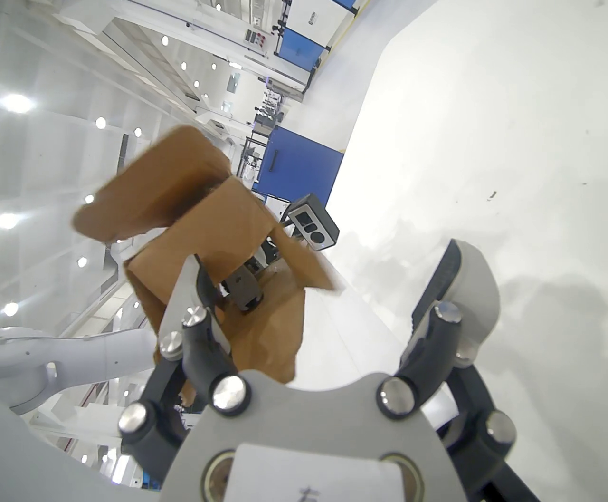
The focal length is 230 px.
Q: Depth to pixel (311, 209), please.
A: about 26.2 cm
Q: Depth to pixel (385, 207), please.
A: about 41.5 cm
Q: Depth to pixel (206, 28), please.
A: about 411.7 cm
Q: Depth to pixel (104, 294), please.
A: about 520.3 cm
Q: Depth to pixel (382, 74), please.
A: about 59.0 cm
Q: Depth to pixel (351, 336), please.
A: about 160.0 cm
